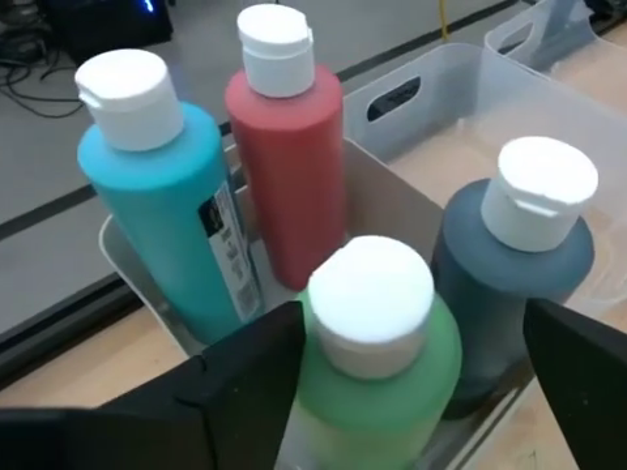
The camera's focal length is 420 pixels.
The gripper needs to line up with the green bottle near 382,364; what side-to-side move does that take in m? left by 0.008
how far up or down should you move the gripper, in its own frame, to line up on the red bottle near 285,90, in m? up by 0.054
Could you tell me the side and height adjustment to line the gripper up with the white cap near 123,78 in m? left by 0.090 and up by 0.058
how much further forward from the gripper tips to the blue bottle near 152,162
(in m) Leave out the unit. 0.051
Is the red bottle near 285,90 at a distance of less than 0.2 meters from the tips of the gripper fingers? yes
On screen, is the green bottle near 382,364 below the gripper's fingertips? yes
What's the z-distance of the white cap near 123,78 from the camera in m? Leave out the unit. 0.135
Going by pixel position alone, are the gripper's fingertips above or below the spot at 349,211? below
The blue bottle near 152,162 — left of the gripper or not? yes
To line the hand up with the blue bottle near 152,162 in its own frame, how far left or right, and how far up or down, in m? left by 0.087 and up by 0.030
